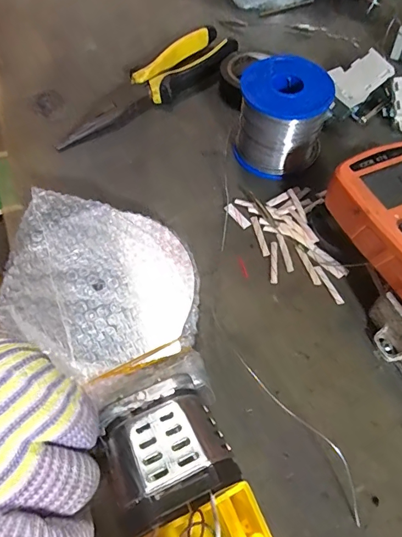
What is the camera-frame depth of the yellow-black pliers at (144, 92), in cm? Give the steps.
Opposite edges: (56, 149), (232, 37)
Real size parallel to the image plane ~ 18.4 cm
Size in the image = sqrt((232 - 56)**2 + (149 - 37)**2) = 209 px
Focal length ~ 420 px
Depth = focal length * real size / size in the image = 420 * 18.4 / 209 = 37.0 cm
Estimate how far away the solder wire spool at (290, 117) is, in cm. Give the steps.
Opposite edges: (281, 55), (281, 179)
Real size parallel to the image plane ~ 9.6 cm
Size in the image = 179 - 55 = 124 px
Depth = focal length * real size / size in the image = 420 * 9.6 / 124 = 32.5 cm
